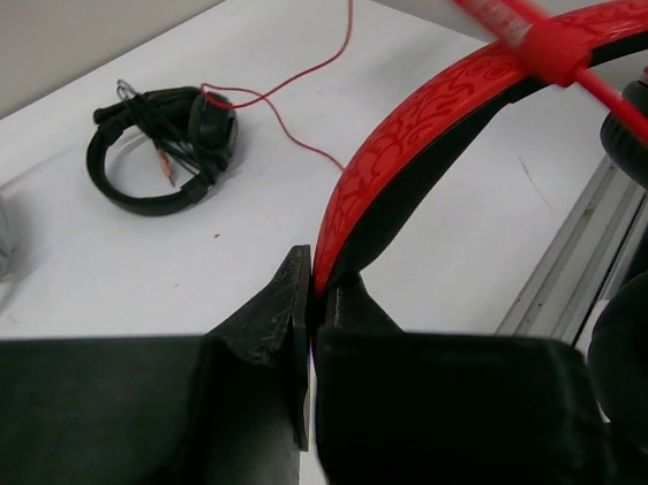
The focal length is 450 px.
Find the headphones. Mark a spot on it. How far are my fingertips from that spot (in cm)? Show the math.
Where the fingertips would meet: at (325, 263), depth ≈ 14.9 cm
Headphones: at (175, 116), depth ≈ 54.1 cm
Forward = object depth − fingertip depth = 54.1 − 14.9 = 39.2 cm
Right of the fingertips ≈ -19.5 cm
Down from the fingertips ≈ -13.2 cm
Total distance = √(forward² + right² + down²) = √(39.2² + (-19.5)² + (-13.2)²) = 45.7 cm
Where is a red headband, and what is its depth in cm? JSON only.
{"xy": [444, 115], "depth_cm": 9.3}
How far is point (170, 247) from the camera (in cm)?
49.5
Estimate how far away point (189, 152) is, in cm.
53.8
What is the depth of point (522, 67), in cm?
9.1
